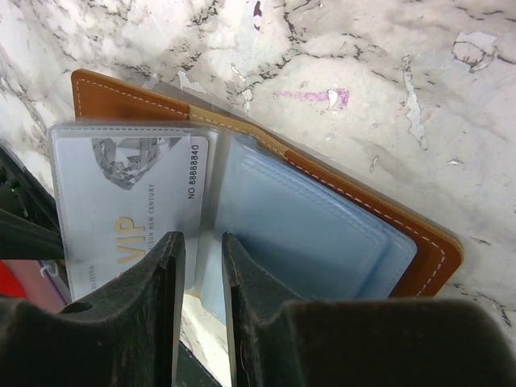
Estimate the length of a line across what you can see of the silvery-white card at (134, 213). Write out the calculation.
True size: about 5.6 cm
Edge pixels: (59, 218), (201, 209)
Size in the image = sqrt((201 - 59)^2 + (218 - 209)^2) = 142 px
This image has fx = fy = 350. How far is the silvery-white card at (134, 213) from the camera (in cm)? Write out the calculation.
Depth = focal length * true size / size in the image = 350 * 5.6 / 142 = 13.8 cm
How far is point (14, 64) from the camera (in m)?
0.289
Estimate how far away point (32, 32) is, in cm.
24.2
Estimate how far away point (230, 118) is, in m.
0.131
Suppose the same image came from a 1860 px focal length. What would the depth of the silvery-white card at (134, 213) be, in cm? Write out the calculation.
Depth = focal length * true size / size in the image = 1860 * 5.6 / 142 = 73.4 cm
